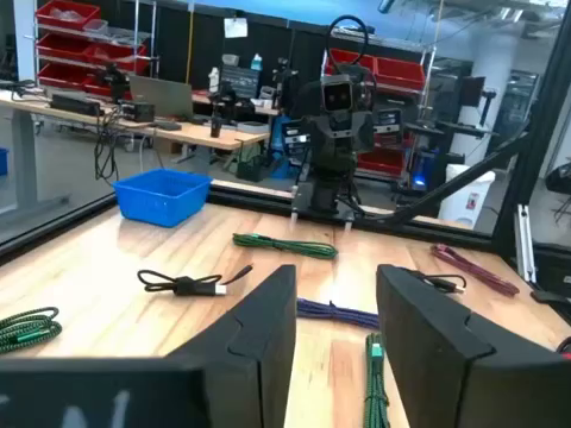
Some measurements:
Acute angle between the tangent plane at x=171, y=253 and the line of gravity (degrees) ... 90
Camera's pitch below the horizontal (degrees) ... 19
